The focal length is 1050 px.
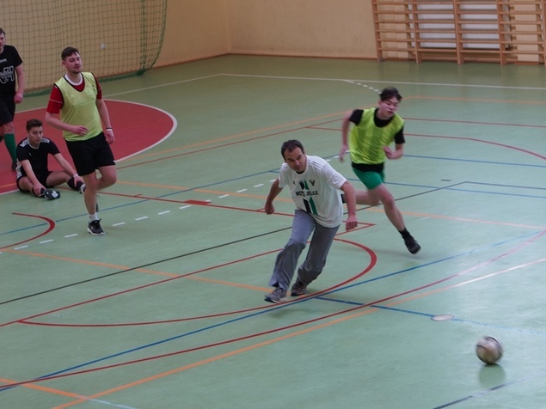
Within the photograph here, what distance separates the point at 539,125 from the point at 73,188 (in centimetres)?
675

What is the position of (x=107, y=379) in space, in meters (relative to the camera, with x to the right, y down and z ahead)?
(-1.20, 1.26, 7.58)

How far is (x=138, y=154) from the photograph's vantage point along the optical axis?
16.5 metres

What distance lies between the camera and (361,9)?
24376 mm

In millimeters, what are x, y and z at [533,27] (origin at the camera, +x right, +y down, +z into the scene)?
(5328, -3631, 21573)

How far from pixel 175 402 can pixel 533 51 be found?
15.9 metres

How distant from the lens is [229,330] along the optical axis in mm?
8365

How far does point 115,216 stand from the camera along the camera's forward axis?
41.9 ft

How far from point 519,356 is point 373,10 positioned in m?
17.5

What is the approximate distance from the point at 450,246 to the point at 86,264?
145 inches

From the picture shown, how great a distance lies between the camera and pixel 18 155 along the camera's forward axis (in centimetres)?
1397

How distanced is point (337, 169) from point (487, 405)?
25.4 feet

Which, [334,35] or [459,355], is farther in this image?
[334,35]

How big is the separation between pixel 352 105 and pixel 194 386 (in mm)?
11762

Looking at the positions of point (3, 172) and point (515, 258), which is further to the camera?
point (3, 172)

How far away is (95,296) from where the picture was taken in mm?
9628

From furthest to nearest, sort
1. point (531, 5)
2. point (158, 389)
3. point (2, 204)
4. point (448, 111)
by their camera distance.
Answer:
point (531, 5) > point (448, 111) > point (2, 204) > point (158, 389)

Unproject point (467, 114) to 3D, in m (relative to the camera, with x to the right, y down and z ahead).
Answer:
(3.09, -1.43, 16.79)

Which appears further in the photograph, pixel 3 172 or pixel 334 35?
pixel 334 35

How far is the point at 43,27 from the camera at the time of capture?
24288mm

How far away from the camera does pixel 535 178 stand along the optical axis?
12.4m

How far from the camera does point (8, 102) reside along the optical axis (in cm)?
1521

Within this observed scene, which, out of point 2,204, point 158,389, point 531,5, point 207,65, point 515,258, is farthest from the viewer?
point 207,65
